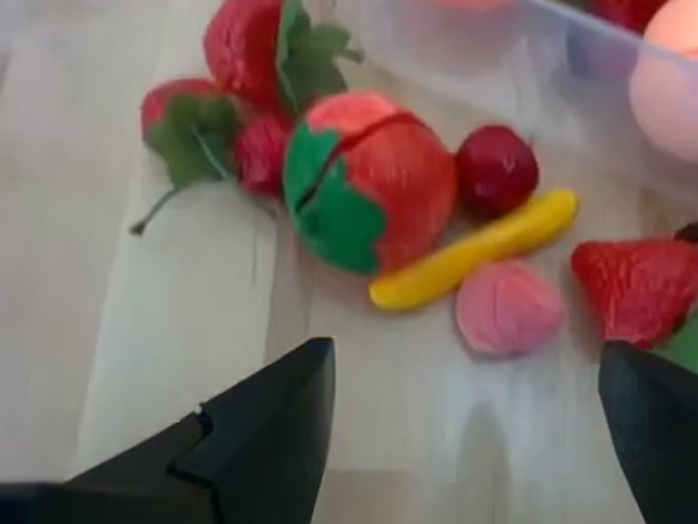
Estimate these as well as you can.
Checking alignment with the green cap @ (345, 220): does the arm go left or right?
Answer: Left.
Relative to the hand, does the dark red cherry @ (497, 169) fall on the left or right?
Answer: I'm going with right.
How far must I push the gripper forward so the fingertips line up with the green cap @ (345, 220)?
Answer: About 3.6 centimetres.
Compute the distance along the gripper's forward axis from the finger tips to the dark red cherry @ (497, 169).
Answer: Approx. 6.4 centimetres.
